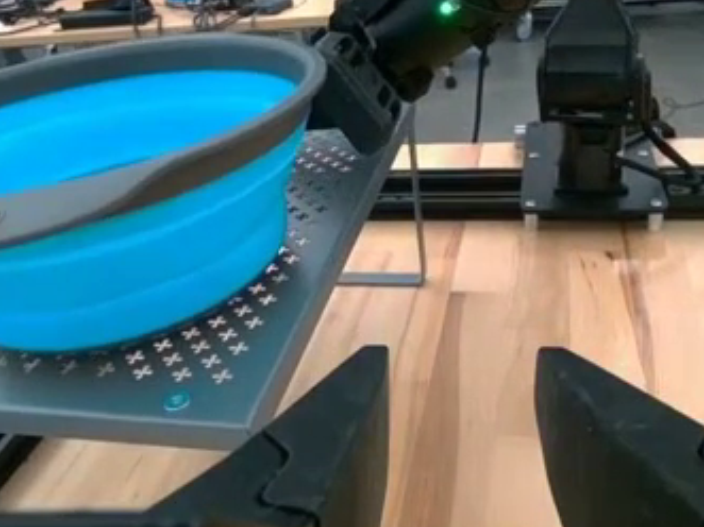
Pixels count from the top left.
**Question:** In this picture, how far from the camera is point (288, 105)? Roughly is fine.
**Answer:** 0.24 metres

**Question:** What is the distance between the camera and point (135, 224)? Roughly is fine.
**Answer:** 0.22 metres

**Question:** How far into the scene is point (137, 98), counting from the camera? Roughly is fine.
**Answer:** 0.37 metres

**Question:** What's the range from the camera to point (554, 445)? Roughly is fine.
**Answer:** 0.09 metres

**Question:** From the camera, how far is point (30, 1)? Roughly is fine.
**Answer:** 2.32 metres

